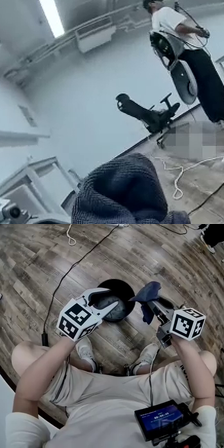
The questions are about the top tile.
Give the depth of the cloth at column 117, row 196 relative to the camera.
0.3 ft
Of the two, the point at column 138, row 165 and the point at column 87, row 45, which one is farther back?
The point at column 87, row 45
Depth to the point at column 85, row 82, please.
12.6 ft
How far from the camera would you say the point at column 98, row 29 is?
11.0 ft
